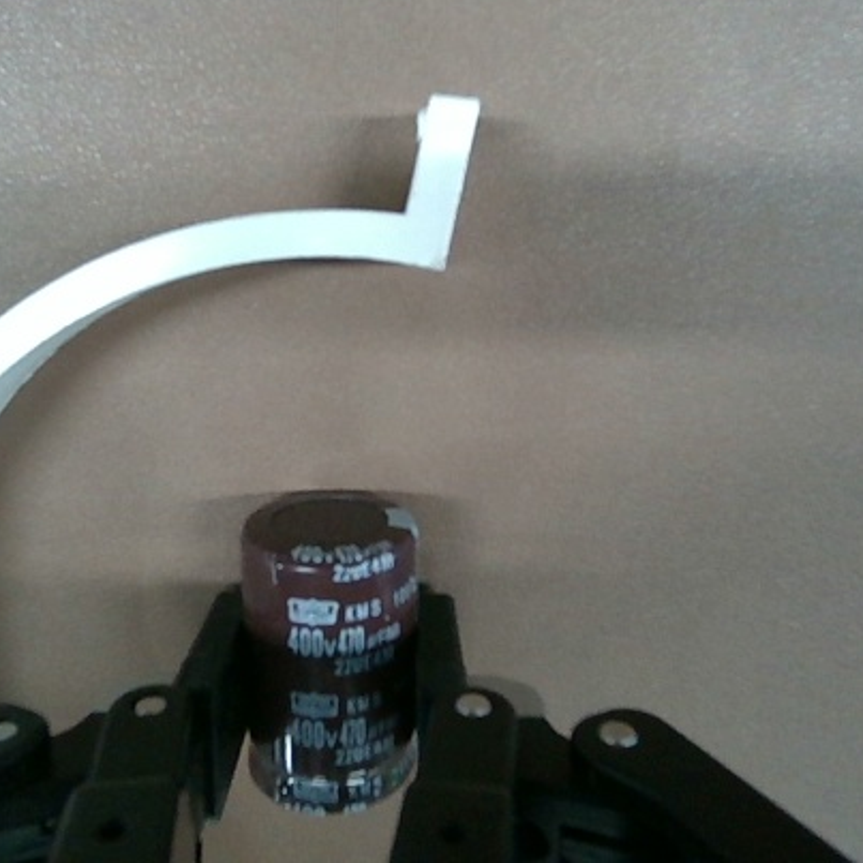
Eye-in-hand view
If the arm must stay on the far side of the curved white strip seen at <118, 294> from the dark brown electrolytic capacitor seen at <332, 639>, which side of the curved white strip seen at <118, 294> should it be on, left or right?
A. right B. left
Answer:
B
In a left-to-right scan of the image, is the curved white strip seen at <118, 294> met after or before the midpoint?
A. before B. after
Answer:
A
